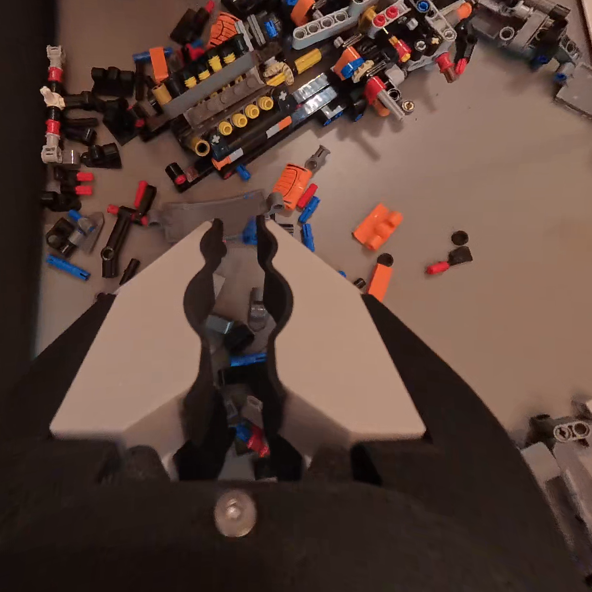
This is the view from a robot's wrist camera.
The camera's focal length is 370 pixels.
Q: Which object lies further away from the lens, point x=434, y=363 or point x=555, y=192?
A: point x=555, y=192
Q: How far are point x=380, y=272 and point x=89, y=167 from each other (cm)? Digits only.
A: 17
Q: how far away is point x=193, y=104 from the camera in this shot
I need it in cm. Digits only.
A: 17
Q: Could you check if point x=380, y=272 is closer to the camera than 30 centimetres? Write 1 for yes and 0 for no.
A: 1
Q: Now find how far point x=434, y=363 is from point x=193, y=104. I need it in cm. Digits only.
A: 17
Q: Tell me how far into the scene point x=89, y=167 sits, measured from the camera. I need it in cm. Digits only.
A: 19
Q: Depth of point x=26, y=192 from the viewer (cm)? Digits only.
A: 17
Q: Where along the depth axis is point x=177, y=462, counting from the camera (cm)? Digits only.
A: 18
